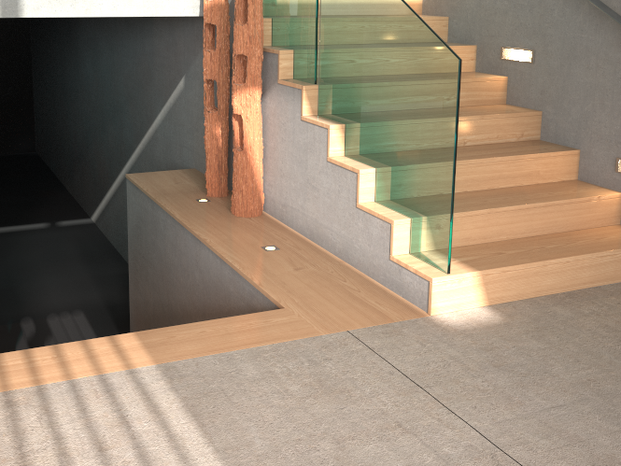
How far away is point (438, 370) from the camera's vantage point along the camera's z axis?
3.19 m

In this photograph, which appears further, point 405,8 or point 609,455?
point 405,8

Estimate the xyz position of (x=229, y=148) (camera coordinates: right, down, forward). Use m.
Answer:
(-0.56, -0.58, 5.69)

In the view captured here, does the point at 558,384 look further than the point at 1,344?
No

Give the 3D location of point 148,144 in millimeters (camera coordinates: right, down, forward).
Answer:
(-1498, -820, 7547)

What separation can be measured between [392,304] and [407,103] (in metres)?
0.92

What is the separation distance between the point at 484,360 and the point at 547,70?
2236 millimetres

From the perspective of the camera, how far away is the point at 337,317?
3642 millimetres

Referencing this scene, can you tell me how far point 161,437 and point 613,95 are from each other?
3.06m

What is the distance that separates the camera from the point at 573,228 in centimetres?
438

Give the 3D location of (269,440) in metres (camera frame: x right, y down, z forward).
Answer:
(-0.13, 0.65, 2.68)

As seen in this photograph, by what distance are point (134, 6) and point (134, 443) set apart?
3.42 meters

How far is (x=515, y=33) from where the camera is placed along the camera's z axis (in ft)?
16.5

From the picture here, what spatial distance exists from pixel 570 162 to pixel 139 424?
298 centimetres

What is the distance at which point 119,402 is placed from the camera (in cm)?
287

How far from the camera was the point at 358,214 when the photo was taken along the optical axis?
4.17 metres

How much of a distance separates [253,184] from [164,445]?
2622 millimetres

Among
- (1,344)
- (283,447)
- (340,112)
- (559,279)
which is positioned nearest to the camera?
(283,447)

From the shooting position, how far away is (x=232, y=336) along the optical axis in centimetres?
341

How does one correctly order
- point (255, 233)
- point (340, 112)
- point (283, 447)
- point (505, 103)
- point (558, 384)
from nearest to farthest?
1. point (283, 447)
2. point (558, 384)
3. point (340, 112)
4. point (255, 233)
5. point (505, 103)

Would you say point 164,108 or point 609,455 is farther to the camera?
point 164,108

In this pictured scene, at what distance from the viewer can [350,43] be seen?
13.8 feet

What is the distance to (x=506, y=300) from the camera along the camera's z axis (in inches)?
152
